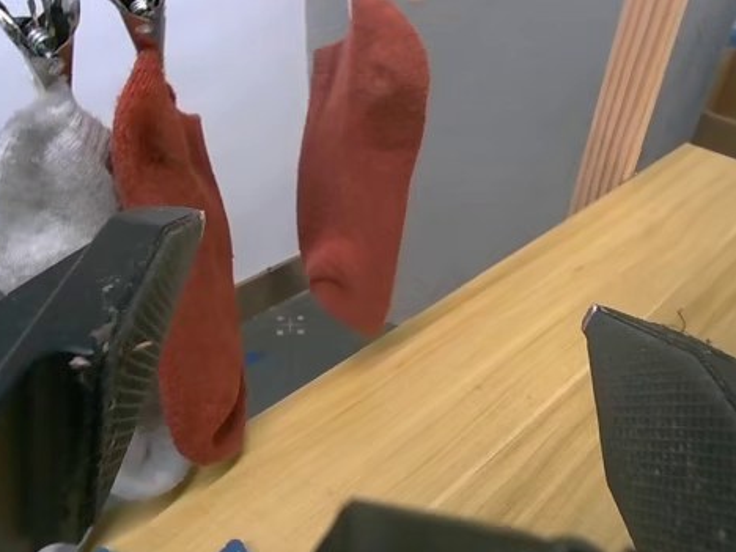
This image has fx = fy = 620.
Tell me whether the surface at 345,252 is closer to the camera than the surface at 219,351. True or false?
False
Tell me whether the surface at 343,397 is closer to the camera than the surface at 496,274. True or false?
True
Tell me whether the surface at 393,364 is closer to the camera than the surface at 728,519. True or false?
False
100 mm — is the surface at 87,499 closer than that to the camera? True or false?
True
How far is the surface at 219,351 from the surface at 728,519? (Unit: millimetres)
Approx. 219 mm
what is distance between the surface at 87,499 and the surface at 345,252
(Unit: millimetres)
Approx. 254 mm
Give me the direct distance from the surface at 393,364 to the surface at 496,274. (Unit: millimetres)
Approx. 101 mm
